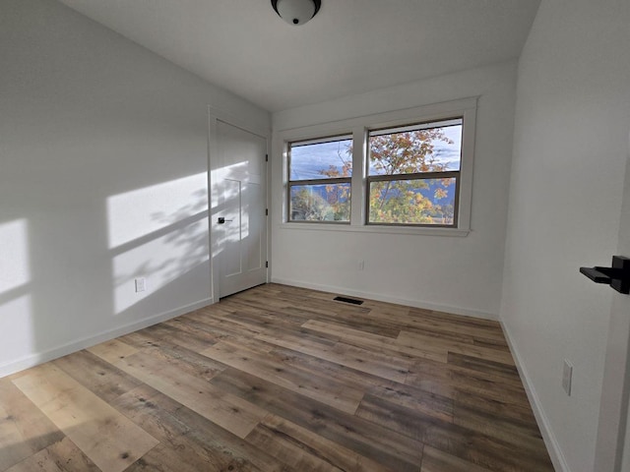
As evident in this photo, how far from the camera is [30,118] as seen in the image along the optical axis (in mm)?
1677

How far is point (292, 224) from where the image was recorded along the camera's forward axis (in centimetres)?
367

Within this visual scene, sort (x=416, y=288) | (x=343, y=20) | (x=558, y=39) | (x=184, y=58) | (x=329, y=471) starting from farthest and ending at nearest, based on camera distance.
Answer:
(x=416, y=288) → (x=184, y=58) → (x=343, y=20) → (x=558, y=39) → (x=329, y=471)

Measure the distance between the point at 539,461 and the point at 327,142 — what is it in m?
3.32

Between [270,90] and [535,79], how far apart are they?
2468 millimetres

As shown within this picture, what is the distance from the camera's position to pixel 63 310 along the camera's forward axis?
1.89 metres

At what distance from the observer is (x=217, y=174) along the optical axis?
297 cm

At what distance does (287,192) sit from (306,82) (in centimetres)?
143

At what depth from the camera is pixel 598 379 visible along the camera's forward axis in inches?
32.6

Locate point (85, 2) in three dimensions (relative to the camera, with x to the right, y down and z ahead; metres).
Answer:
(-1.58, -1.61, 1.79)

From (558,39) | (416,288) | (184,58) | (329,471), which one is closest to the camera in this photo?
(329,471)

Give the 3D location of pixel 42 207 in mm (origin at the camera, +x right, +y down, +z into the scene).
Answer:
(-1839, -190, 1760)

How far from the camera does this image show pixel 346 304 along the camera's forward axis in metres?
3.00

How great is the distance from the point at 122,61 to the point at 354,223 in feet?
8.72

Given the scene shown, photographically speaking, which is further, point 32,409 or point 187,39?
point 187,39

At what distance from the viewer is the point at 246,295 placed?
3309mm

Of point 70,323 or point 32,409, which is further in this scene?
point 70,323

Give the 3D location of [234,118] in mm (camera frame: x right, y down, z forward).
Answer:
(-963, -1412, 3127)

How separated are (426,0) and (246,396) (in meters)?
2.74

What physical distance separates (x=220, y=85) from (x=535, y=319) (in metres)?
3.47

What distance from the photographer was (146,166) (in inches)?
91.1

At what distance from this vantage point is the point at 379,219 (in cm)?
316

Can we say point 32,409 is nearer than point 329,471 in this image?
No
